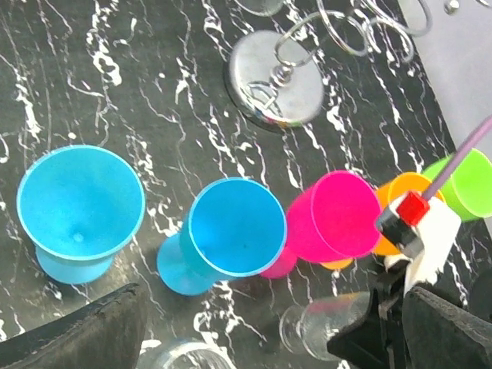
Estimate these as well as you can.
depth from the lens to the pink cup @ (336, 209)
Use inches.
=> 18.1
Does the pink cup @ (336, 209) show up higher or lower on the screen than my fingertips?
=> higher
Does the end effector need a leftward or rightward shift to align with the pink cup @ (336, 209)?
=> right
